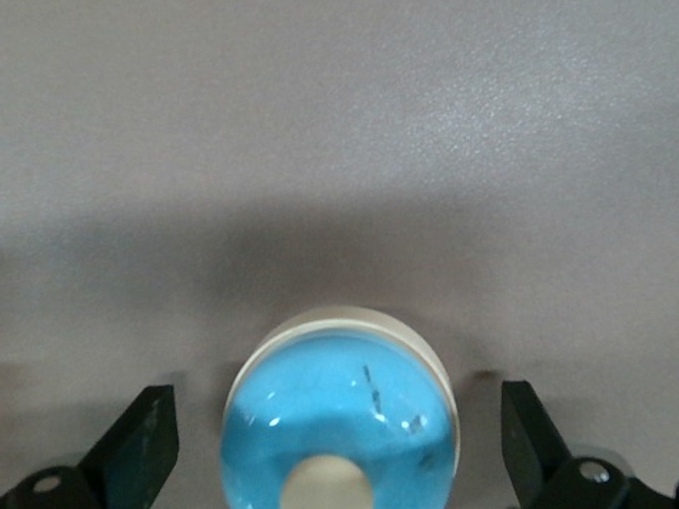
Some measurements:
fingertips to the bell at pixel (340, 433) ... 1.7 inches.
